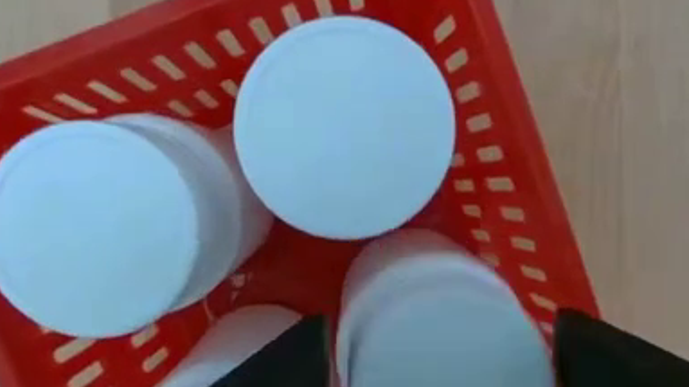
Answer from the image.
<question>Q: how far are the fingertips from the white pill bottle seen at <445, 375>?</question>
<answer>0.6 in</answer>
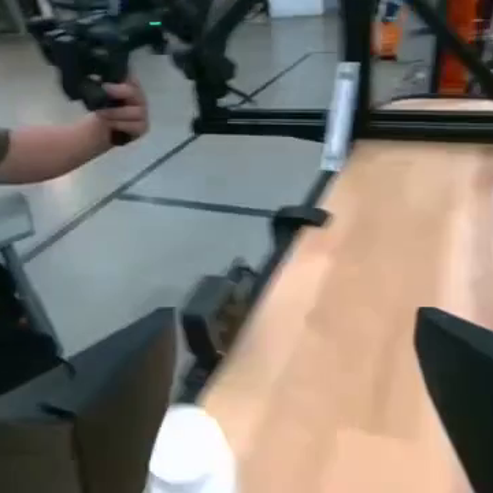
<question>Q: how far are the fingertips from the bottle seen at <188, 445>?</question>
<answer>4.5 in</answer>
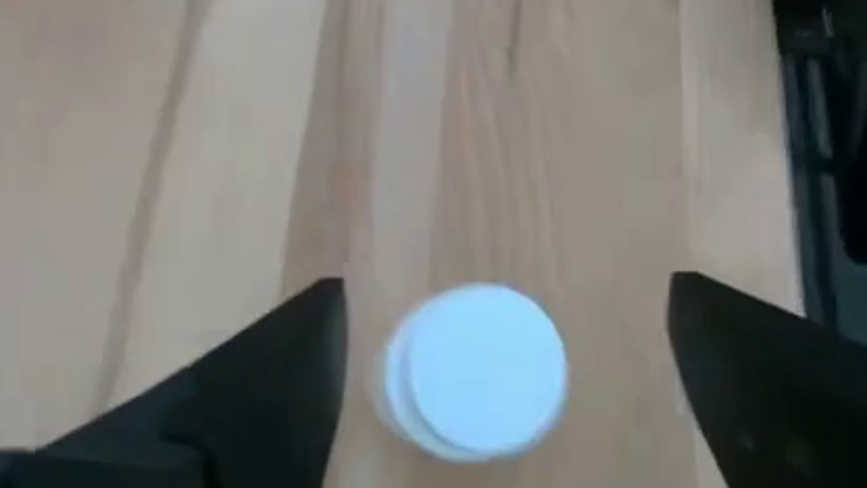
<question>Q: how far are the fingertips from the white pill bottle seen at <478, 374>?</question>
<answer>2.1 in</answer>
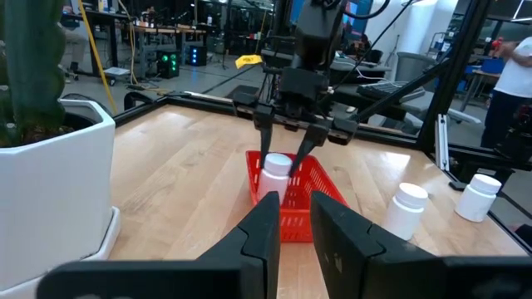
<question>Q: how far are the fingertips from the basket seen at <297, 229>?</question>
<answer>8.8 in</answer>
